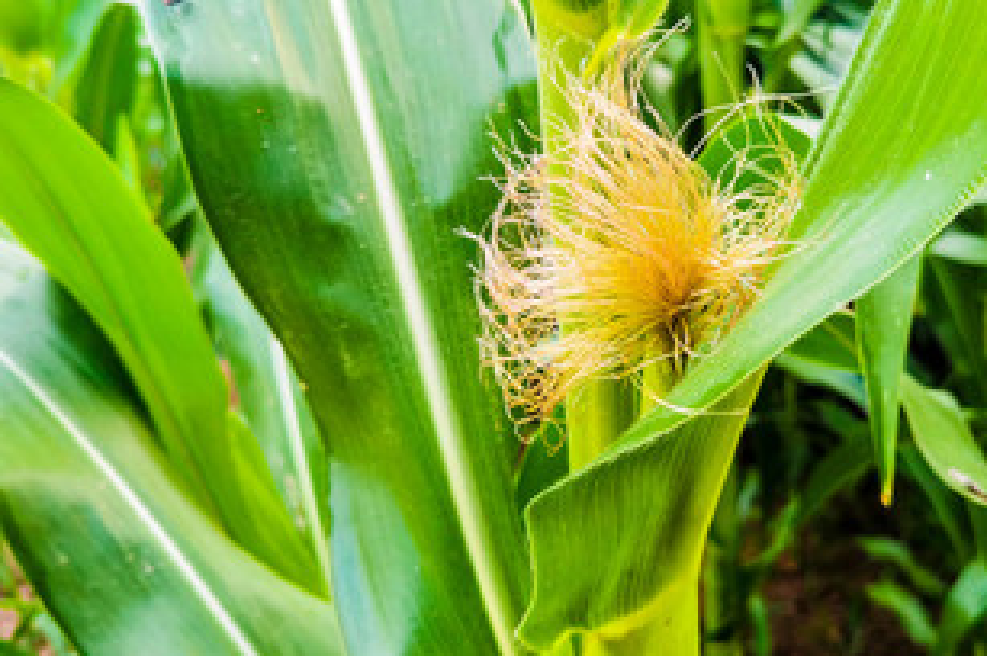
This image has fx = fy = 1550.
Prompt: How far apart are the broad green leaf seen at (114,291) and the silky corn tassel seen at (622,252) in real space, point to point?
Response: About 20.9 cm.

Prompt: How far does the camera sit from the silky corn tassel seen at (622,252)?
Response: About 37.6 cm.

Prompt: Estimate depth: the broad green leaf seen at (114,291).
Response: About 50.2 cm.

